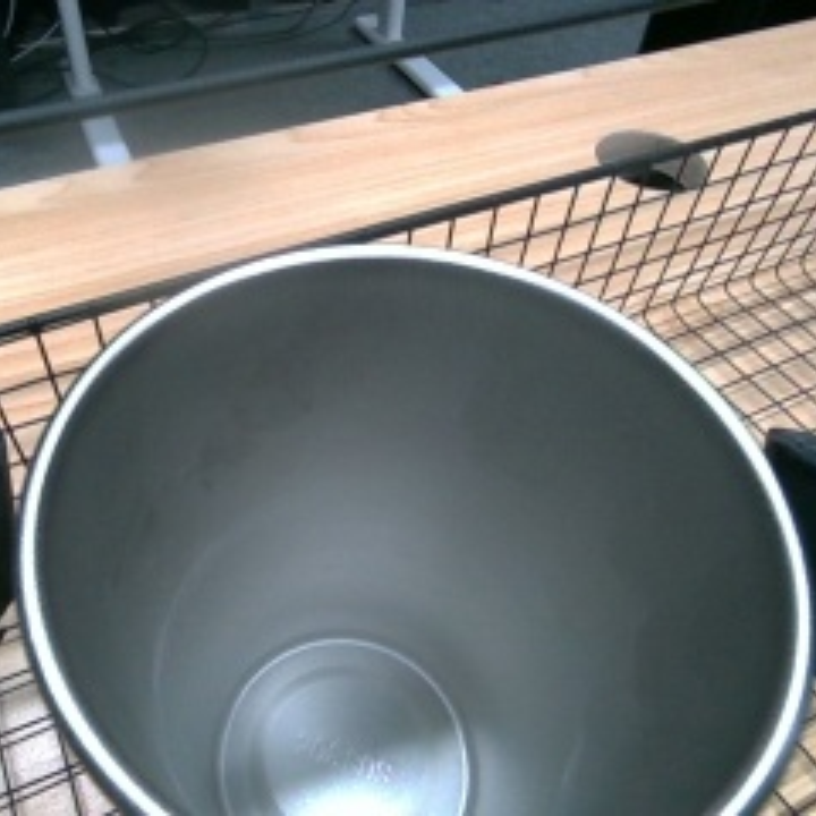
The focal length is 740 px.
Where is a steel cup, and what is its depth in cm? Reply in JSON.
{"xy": [416, 525], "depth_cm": 14.1}
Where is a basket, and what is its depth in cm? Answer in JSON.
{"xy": [773, 307], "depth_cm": 27.0}
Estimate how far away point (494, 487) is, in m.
0.13
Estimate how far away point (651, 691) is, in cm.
9.3
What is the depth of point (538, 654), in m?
0.12
